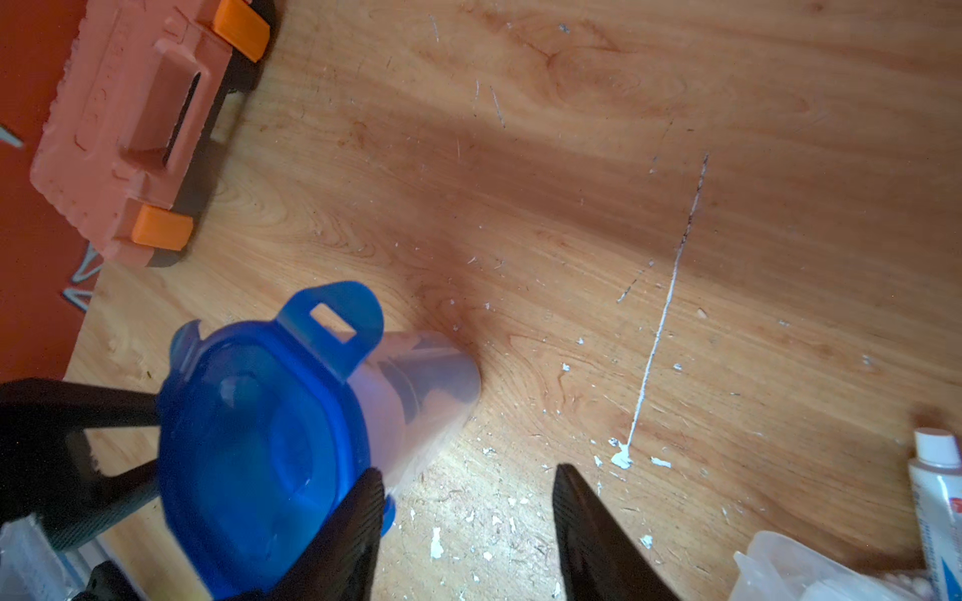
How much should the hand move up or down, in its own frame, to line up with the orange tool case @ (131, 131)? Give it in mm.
up: 75
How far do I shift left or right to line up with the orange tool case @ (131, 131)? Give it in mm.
left: 302
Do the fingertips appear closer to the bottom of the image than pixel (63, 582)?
no
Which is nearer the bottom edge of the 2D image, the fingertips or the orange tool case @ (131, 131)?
the fingertips
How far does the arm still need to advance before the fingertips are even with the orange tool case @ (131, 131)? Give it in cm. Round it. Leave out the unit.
26
